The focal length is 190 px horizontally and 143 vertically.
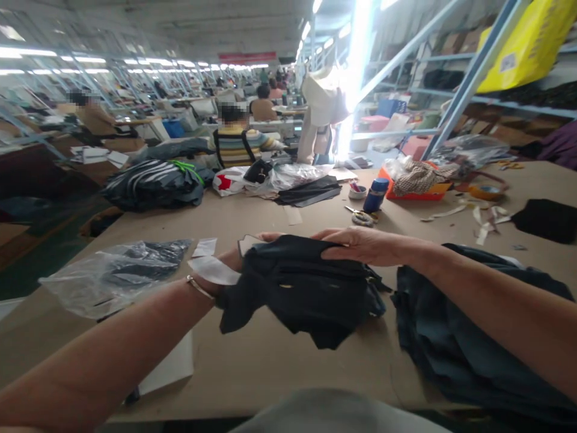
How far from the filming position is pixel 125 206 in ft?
3.073

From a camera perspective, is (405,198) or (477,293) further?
(405,198)

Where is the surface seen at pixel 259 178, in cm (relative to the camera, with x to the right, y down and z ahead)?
(-14.7, -26.5, 102.5)

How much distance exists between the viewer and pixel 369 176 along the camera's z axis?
1158 mm

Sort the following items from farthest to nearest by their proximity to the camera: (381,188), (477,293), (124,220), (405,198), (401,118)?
(401,118)
(124,220)
(405,198)
(381,188)
(477,293)

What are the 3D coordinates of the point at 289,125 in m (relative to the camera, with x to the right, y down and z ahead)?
(0.014, -1.117, 1.780)

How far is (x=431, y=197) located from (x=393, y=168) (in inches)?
10.30

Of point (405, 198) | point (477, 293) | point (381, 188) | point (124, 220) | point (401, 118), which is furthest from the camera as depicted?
point (401, 118)

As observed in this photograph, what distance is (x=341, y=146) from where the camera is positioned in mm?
1145

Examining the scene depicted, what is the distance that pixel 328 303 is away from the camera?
0.952 ft

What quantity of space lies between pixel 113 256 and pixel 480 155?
1.766 m

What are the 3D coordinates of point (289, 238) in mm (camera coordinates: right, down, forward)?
(2, 32, 203)

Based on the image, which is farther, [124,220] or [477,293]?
[124,220]

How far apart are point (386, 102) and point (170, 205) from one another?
230.1 centimetres

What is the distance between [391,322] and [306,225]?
489 millimetres

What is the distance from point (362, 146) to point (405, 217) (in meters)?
1.125

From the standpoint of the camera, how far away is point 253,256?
0.596ft

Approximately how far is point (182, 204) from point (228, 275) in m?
0.941

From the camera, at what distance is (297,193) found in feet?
3.255

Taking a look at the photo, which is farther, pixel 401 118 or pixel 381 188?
pixel 401 118

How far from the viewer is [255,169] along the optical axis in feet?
3.241

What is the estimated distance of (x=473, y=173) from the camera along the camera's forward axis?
3.557 ft

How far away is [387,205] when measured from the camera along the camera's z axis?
0.865m
